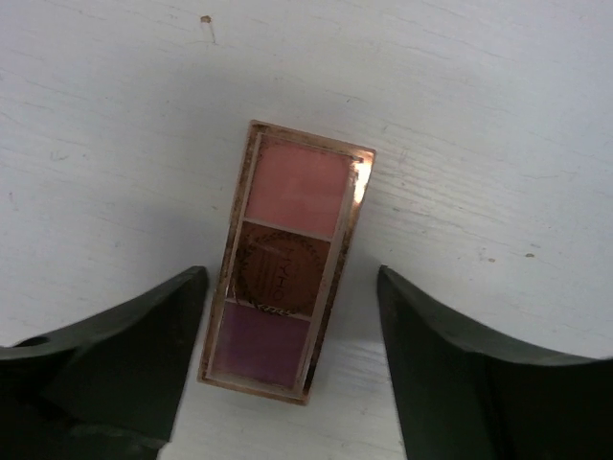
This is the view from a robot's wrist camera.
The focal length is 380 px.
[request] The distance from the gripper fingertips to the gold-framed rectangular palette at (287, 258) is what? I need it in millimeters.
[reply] 10
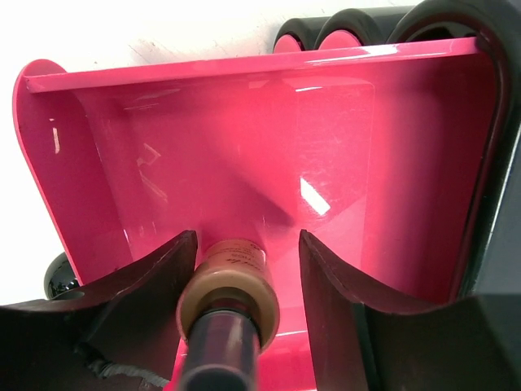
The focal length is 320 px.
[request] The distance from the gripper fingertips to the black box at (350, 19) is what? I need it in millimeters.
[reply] 110
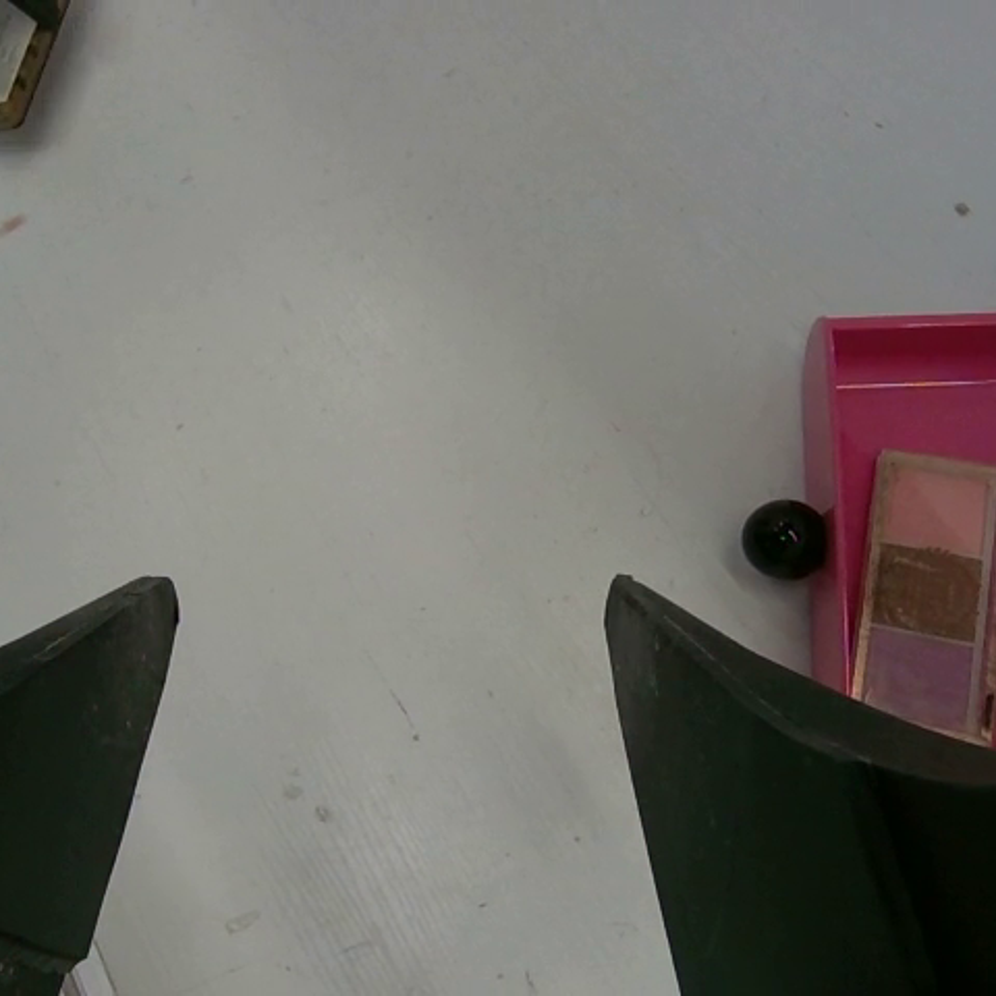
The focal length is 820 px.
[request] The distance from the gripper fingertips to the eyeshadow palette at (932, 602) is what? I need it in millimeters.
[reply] 238
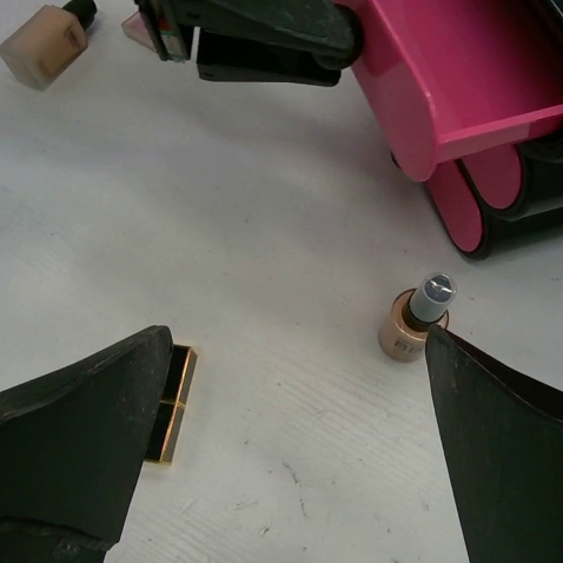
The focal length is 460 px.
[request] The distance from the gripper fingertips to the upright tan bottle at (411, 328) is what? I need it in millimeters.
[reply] 143
